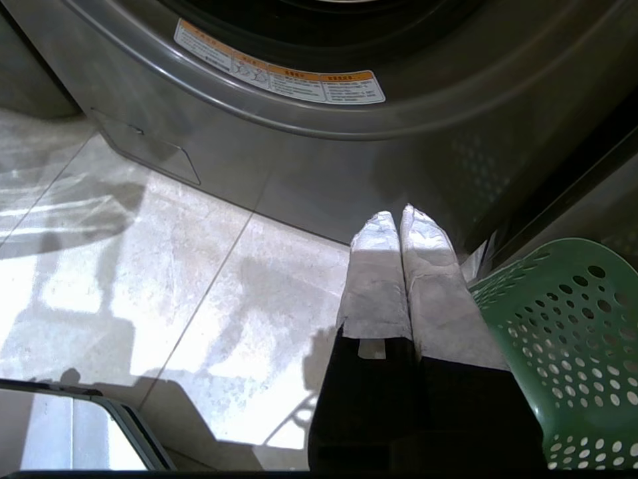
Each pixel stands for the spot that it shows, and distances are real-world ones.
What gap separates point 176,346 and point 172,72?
0.401 meters

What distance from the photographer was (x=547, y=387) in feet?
2.049

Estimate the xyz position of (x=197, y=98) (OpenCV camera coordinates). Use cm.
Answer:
(-13.8, -16.3, 51.1)

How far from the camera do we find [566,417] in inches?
23.67

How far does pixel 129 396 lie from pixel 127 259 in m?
0.216

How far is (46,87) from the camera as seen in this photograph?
2.439 ft

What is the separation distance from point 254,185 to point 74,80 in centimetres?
27.4

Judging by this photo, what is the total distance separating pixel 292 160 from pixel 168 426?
421 millimetres

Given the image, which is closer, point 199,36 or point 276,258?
point 199,36

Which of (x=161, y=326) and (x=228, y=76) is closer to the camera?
(x=228, y=76)

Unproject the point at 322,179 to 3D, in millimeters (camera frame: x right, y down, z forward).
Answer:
(6, -80, 571)

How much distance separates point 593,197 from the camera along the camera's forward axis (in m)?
0.404

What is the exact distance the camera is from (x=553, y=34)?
29.3 cm

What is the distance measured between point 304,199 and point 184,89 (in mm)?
218

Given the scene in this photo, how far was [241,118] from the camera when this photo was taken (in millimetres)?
509

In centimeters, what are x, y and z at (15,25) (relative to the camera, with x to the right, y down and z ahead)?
(-41.8, -29.6, 63.7)

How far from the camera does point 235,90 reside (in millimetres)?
495

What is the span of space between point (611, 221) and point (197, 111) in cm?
48.5

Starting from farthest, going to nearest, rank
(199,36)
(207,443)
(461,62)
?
(207,443), (199,36), (461,62)

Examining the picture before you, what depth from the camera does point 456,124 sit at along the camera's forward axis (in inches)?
15.40

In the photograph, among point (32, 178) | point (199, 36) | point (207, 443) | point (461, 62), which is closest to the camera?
point (461, 62)

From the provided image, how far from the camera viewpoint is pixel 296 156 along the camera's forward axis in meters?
0.545

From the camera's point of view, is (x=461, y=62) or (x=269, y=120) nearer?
(x=461, y=62)
